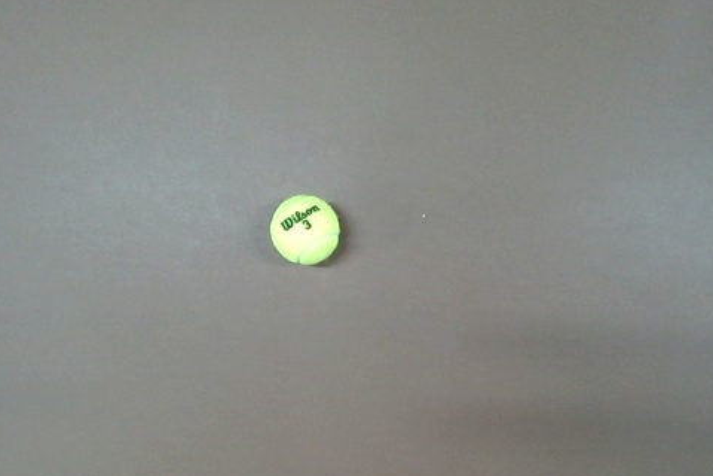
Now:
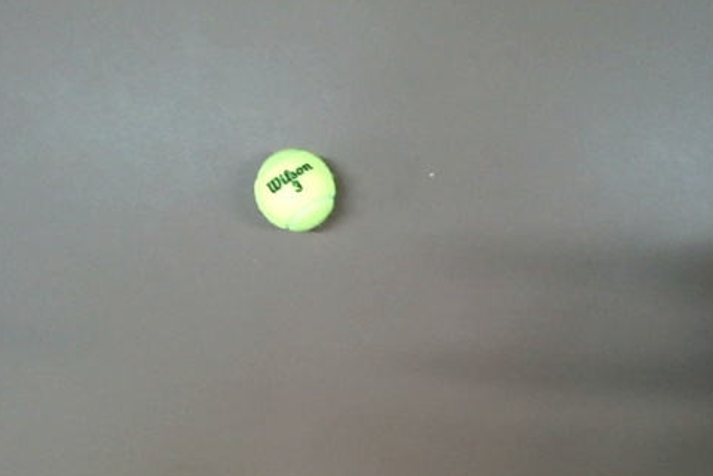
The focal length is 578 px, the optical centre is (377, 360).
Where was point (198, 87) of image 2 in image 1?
[223, 146]
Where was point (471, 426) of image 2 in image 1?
[467, 441]
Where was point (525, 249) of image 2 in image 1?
[508, 278]
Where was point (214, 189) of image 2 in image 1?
[235, 231]
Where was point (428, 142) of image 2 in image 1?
[420, 187]
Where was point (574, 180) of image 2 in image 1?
[548, 218]
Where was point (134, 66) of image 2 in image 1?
[170, 130]
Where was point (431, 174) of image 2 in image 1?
[423, 215]
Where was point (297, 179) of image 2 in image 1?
[307, 218]
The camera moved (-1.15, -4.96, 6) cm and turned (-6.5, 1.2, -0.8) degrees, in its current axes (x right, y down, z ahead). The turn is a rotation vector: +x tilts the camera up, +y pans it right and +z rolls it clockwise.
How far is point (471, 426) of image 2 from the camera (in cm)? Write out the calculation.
Match in image 1: (467, 441)
Lens distortion: small
Without the rotation = (467, 441) rotated by (6.5, -1.2, 0.8) degrees = (453, 376)
Disparity in y = 376 - 426 = -50 px
Pixels from centre = 376 - 360 = 16 px
Depth = (focal length * move down - pixels from centre * move ahead) / disparity = (578 * (-4.96) - 16 * 6) / (-50) = (-2866.88 - 96) / (-50) = -2962.88 / (-50) = 59.3 cm
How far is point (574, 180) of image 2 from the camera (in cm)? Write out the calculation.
Match in image 1: (548, 218)
Lens distortion: small
Without the rotation = (548, 218) rotated by (6.5, -1.2, 0.8) degrees = (543, 150)
Disparity in x = 543 - 574 = -31 px
Pixels from centre = 543 - 377 = 166 px
Depth = (focal length * move right - pixels from centre * move ahead) / disparity = (578 * (-1.15) - 166 * 6) / (-31) = (-664.7 - 996) / (-31) = -1660.7 / (-31) = 53.6 cm
